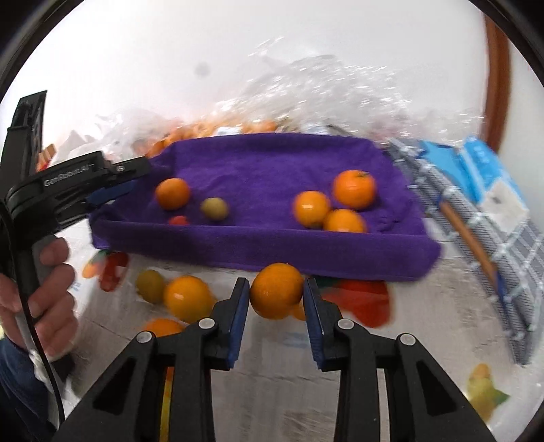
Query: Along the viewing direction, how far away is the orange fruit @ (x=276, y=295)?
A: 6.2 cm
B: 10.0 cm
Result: B
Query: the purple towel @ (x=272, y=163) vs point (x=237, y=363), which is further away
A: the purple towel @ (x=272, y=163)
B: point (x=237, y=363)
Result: A
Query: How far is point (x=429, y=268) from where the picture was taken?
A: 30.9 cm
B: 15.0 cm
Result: B
